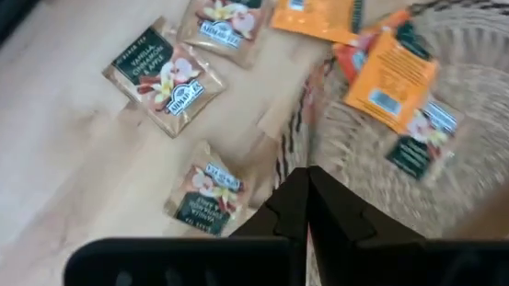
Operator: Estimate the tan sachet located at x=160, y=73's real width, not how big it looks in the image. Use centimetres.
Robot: 7.4 cm.
